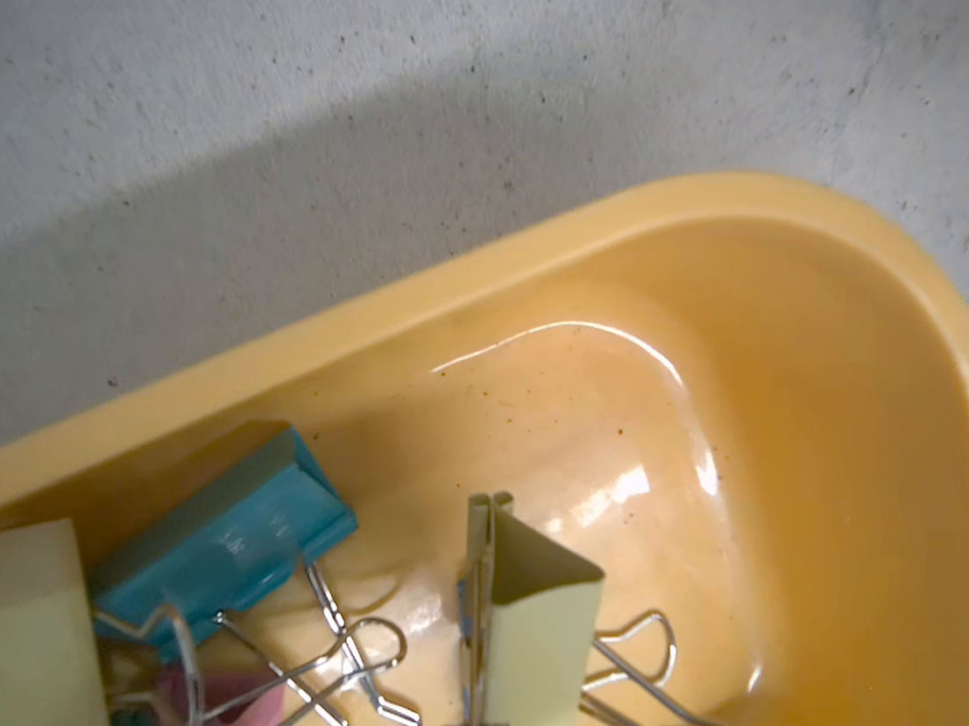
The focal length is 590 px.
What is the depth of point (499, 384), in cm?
13.7
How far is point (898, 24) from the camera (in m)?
0.14
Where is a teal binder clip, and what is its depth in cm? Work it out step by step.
Location: (270, 517)
Endpoints: (183, 503), (255, 602)
Apparent size = √((255 − 183)² + (602 − 503)²) = 122 px
Real size ≈ 2.5 cm
Depth = focal length × real size ÷ apparent size = 590 × 2.5 ÷ 122 = 12.1 cm
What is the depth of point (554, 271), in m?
0.07
